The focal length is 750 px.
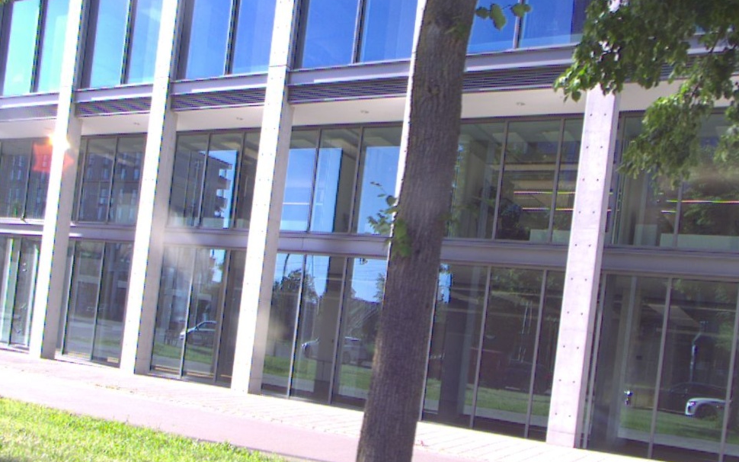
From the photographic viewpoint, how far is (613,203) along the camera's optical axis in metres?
15.8

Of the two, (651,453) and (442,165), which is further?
(651,453)

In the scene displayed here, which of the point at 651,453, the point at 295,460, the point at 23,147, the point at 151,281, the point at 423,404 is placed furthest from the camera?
the point at 23,147

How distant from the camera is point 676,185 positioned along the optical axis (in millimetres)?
6111

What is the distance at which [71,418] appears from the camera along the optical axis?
429 inches

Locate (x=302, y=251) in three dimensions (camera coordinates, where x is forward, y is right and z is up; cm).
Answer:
(1922, -171, -53)

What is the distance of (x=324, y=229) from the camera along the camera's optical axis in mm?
19592

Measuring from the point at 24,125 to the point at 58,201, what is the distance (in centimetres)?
347

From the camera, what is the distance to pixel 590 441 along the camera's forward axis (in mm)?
16524

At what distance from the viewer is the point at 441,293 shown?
3.60 meters

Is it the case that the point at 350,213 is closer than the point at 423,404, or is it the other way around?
the point at 423,404

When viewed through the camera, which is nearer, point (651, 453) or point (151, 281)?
point (651, 453)

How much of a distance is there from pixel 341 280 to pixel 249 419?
8023 millimetres

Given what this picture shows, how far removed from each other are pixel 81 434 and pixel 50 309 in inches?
525

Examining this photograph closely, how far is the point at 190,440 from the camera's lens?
10.0m

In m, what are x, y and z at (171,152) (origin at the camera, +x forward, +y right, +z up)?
(20.00, -5.19, 1.93)

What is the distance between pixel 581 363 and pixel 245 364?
7.67 metres

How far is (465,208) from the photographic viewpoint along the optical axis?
3.55 meters

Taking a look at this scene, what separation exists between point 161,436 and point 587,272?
320 inches

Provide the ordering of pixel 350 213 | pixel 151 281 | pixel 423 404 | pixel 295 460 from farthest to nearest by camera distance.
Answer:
pixel 350 213, pixel 151 281, pixel 295 460, pixel 423 404

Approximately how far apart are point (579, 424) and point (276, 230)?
321 inches

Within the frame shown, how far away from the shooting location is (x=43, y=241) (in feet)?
70.0

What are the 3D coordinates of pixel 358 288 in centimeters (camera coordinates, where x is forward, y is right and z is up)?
(1877, -29, -139)
